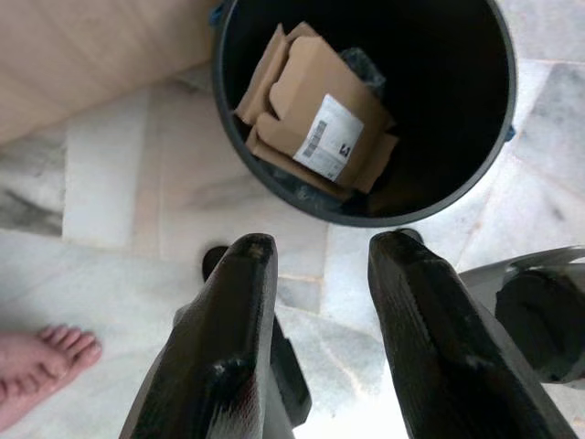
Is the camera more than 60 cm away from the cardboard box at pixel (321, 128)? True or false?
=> false
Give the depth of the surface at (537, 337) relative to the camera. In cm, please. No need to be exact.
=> 28 cm
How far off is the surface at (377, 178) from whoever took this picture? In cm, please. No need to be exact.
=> 58 cm
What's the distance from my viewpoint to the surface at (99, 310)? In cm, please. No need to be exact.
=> 59 cm
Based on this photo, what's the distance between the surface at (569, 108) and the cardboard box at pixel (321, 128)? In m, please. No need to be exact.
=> 0.51 m
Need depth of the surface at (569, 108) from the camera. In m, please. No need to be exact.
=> 0.68 m
